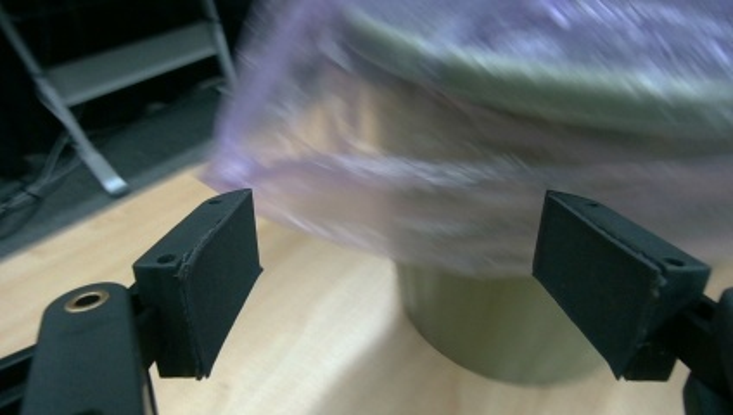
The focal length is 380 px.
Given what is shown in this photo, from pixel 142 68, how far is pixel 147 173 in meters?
0.508

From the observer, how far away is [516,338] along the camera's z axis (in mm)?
189

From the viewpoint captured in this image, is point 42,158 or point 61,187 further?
point 42,158

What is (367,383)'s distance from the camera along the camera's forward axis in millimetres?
231

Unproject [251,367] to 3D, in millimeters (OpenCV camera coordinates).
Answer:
(-74, 105, 242)

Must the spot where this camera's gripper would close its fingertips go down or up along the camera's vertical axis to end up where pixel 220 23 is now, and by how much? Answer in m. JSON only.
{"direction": "up", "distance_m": 0.918}

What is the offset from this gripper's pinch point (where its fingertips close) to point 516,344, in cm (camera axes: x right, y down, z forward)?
(6.8, 6.5, 8.1)

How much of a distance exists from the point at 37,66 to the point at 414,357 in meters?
1.790

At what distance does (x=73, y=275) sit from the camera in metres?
0.310

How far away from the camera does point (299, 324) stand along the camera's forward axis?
264 mm

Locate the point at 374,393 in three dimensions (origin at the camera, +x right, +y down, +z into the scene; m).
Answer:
(0.006, 0.113, 0.227)

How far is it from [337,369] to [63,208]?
1630mm

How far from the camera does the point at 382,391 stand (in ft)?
0.744

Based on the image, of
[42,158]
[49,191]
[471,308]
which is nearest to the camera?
[471,308]

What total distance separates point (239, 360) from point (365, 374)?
0.084 m

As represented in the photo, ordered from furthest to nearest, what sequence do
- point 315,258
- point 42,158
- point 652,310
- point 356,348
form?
point 42,158 → point 315,258 → point 356,348 → point 652,310

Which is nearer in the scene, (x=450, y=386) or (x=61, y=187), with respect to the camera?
(x=450, y=386)

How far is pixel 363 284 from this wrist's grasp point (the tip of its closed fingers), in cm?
18.3

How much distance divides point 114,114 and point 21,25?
0.469 metres

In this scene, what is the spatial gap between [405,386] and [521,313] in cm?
9.4

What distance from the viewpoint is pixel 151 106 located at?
1.940 metres

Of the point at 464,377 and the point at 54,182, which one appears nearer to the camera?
the point at 464,377

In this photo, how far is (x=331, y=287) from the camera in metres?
0.286

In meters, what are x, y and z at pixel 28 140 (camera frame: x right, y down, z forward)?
(-1.448, -0.284, 1.600)

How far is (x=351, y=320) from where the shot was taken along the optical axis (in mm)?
264

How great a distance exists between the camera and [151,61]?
1.696 metres

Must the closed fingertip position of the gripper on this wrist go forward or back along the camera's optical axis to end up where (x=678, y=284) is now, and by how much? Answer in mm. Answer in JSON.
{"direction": "back", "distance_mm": 54}
